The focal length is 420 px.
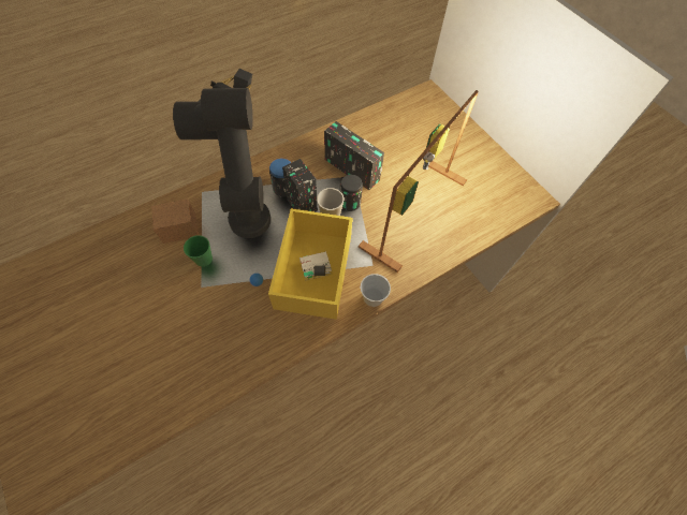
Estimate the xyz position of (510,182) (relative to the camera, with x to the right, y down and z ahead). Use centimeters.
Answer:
(62.4, -27.9, 156.1)

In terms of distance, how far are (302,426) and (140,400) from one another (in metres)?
0.891

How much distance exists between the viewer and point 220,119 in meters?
1.112

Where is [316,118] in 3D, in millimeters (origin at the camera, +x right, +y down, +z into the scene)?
(-182, -927, 2784)

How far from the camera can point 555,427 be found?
1910 mm

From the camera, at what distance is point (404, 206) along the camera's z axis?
3.691 ft

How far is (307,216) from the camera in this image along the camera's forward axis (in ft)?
4.401

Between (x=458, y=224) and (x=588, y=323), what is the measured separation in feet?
3.903

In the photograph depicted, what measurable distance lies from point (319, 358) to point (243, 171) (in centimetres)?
111.0

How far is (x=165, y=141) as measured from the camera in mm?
2655

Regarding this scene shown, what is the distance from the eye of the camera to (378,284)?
1.317 metres

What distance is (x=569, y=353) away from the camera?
207.5 centimetres

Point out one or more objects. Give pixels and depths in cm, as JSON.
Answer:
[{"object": "box", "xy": [352, 155], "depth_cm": 144.1}, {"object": "jar", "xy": [351, 192], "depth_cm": 138.2}, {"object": "cup", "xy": [199, 249], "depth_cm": 136.7}]

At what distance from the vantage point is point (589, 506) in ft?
5.788

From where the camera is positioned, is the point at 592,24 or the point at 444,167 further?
the point at 444,167

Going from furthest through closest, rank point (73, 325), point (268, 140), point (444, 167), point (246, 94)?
point (268, 140), point (444, 167), point (73, 325), point (246, 94)

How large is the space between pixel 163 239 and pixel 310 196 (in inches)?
19.90

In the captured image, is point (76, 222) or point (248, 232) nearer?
point (248, 232)
